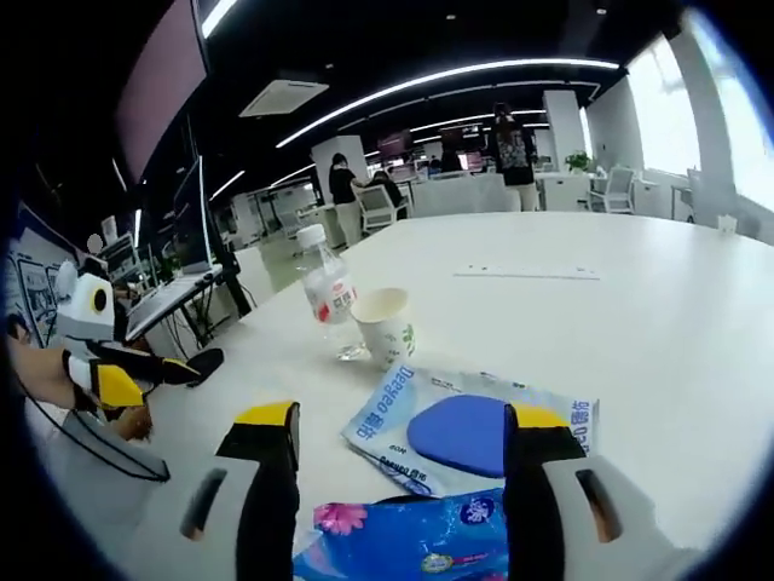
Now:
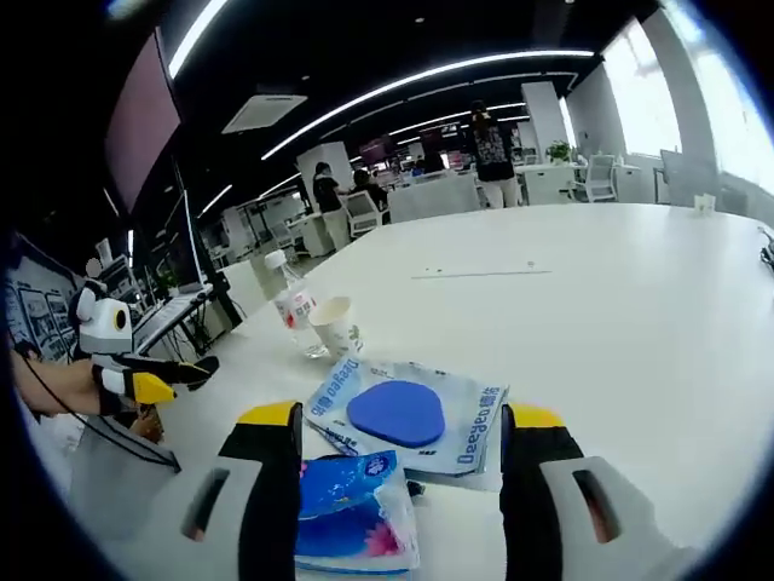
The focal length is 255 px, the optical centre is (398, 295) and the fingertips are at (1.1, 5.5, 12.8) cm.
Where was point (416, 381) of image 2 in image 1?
[490, 396]
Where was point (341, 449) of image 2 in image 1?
[407, 485]
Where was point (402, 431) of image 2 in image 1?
[479, 458]
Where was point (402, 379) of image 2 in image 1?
[472, 393]
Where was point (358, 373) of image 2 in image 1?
[414, 384]
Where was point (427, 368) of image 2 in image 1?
[502, 380]
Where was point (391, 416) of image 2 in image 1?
[463, 440]
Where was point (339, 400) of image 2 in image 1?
[391, 417]
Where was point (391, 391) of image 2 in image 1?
[460, 408]
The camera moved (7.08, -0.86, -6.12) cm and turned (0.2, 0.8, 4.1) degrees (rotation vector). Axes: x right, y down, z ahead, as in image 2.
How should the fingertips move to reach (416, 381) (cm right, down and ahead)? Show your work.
In image 1: (490, 396)
Lens distortion: too large to triangulate
Depth by eye ≈ 27.6 cm
Right of the camera ≈ 2.0 cm
Down from the camera ≈ 9.8 cm
From the fingertips = (right, down, depth) - fingertips = (2.0, 9.8, 27.6) - (1.1, 5.5, 12.8) = (0.9, 4.3, 14.8) cm
Is that point where the fingertips would close? no
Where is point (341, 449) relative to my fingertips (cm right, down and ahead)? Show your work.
In image 1: (407, 485)
Lens distortion: too large to triangulate
Depth by eye ≈ 21.5 cm
Right of the camera ≈ -5.7 cm
Down from the camera ≈ 15.4 cm
From the fingertips = (right, down, depth) - fingertips = (-5.7, 15.4, 21.5) - (1.1, 5.5, 12.8) = (-6.8, 9.9, 8.7) cm
Is that point where the fingertips would close? no
